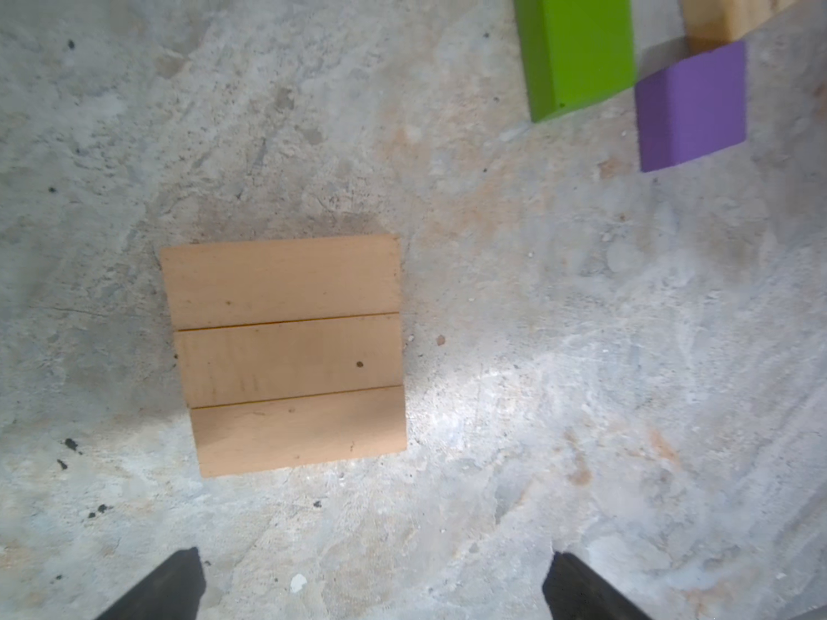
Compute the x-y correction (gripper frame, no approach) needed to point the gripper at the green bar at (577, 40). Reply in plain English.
Move 2.6in to the right and 4.6in up.

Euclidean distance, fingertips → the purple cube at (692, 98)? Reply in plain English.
Distance is 6.8in.

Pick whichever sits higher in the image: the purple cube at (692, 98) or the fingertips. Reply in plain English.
The purple cube at (692, 98) is higher in the image.

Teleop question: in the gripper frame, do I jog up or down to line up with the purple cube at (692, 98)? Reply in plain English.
You'd move up.

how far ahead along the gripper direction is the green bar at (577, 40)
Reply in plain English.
Approx. 3.2in.

